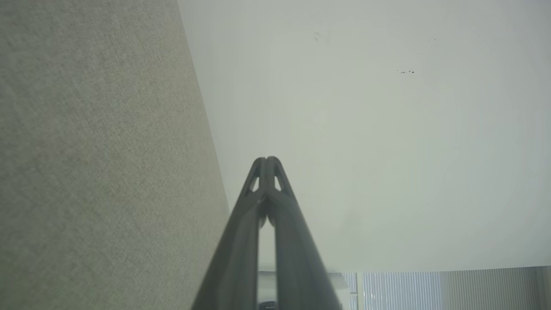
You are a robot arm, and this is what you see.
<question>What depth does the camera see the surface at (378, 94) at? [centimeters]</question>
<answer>59.6 cm</answer>
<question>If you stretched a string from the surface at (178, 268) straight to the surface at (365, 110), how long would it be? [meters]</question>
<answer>0.598 m</answer>
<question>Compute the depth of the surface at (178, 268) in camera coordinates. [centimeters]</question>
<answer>26.8 cm</answer>
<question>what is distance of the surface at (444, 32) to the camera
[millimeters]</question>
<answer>494 mm</answer>
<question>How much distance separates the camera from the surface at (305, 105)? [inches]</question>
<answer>24.7 in</answer>
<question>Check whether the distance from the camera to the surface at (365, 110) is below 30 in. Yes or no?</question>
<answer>yes</answer>
